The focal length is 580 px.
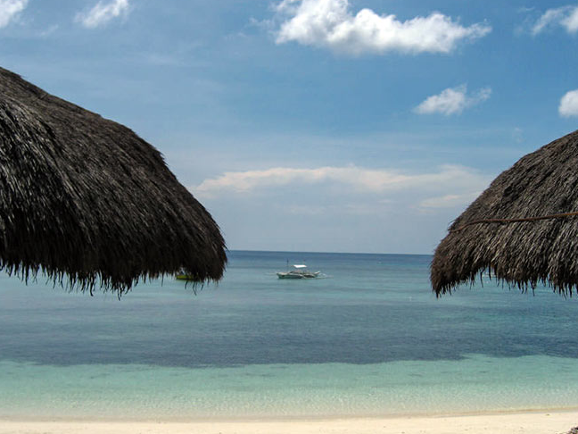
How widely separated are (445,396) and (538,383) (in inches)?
101

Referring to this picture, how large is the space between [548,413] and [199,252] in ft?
24.7

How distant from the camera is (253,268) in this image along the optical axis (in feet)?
235

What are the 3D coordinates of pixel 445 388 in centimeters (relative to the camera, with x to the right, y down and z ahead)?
(296, 323, 1087)

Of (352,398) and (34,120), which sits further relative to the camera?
(352,398)

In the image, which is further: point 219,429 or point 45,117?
point 219,429

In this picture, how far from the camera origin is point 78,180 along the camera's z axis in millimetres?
2547

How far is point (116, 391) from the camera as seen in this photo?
10.3m

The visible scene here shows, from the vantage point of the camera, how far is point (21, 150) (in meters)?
2.40

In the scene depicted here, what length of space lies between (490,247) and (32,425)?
21.0 feet

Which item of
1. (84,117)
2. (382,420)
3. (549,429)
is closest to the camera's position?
(84,117)

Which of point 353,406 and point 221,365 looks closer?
point 353,406

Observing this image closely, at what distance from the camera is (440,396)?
33.5ft

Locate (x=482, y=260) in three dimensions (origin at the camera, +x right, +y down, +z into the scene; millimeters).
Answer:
(1137, 256, 3405)

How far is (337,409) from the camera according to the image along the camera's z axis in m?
9.21

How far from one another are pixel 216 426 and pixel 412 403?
3736mm

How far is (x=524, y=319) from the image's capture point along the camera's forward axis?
2437cm

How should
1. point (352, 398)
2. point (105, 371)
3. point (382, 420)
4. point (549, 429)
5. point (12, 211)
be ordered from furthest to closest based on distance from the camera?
point (105, 371)
point (352, 398)
point (382, 420)
point (549, 429)
point (12, 211)

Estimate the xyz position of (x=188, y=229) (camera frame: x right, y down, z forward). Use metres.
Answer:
(-0.57, 0.07, 3.27)

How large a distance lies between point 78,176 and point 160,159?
1.37 metres

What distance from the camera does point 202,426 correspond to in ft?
24.5

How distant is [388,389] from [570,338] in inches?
426

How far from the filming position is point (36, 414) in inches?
344
